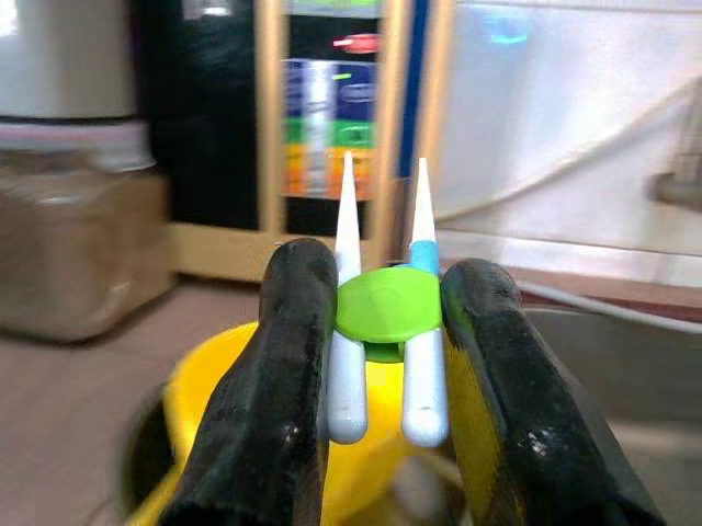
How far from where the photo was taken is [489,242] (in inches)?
20.21

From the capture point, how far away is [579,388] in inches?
2.47

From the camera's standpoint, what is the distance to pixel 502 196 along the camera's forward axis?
1.613 feet

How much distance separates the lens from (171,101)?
0.33 metres

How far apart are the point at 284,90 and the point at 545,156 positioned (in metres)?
0.30

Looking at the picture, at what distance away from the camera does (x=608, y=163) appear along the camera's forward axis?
474mm

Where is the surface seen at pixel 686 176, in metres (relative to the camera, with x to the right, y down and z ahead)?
(0.330, -0.086, 0.438)

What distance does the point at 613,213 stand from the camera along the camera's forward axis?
1.609 ft

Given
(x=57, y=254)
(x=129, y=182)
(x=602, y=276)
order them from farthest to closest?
1. (x=602, y=276)
2. (x=129, y=182)
3. (x=57, y=254)

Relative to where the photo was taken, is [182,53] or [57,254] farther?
[182,53]

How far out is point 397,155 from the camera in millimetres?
333

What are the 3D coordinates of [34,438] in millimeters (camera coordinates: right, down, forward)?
(-163, 89, 221)

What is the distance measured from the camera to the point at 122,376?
0.897 feet

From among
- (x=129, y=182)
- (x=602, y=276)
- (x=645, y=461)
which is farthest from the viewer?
(x=602, y=276)

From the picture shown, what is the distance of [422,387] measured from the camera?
0.08 meters

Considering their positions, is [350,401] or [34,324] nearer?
[350,401]

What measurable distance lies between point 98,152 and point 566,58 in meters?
0.44

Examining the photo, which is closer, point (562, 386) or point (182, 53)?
point (562, 386)

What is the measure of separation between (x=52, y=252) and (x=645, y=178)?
1.797 feet

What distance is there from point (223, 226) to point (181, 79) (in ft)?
0.37

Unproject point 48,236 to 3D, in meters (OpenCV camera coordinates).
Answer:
(-0.183, -0.016, 0.260)

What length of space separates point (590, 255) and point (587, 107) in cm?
16.5

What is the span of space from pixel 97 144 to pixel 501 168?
388 mm
